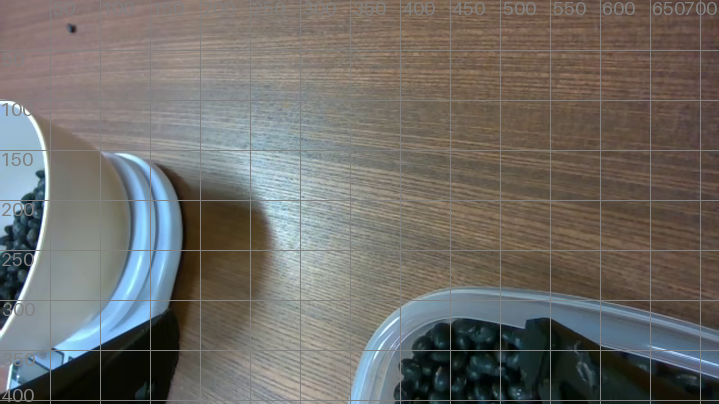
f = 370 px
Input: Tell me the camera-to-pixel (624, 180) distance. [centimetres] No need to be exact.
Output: 18
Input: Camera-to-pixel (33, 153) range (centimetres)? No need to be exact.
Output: 27
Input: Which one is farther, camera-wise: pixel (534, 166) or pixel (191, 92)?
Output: pixel (191, 92)
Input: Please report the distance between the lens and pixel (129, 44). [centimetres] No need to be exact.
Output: 36
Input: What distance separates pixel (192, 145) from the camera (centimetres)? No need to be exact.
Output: 30
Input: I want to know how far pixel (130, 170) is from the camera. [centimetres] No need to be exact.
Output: 26
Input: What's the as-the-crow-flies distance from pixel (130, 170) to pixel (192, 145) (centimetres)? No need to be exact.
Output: 5
